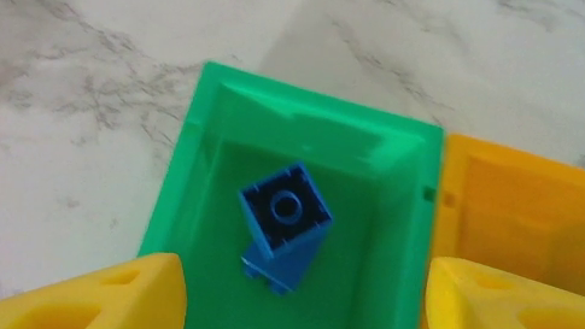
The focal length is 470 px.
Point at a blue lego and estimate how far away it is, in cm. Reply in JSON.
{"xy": [286, 212], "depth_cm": 21.3}
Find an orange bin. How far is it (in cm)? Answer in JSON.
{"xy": [581, 231], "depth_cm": 27.5}
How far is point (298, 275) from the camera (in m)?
0.24
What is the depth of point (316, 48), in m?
0.32
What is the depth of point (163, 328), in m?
0.08
